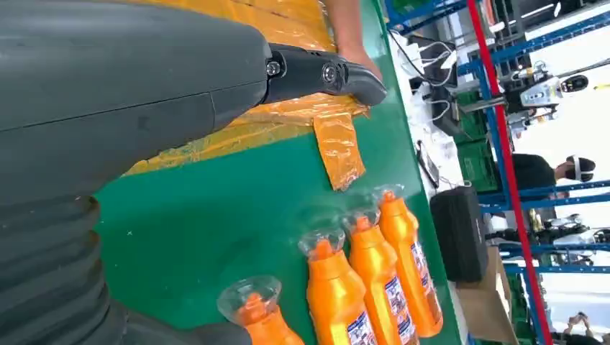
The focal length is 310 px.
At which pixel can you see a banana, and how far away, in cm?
not in this picture
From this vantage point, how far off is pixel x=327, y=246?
44cm
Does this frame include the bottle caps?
yes
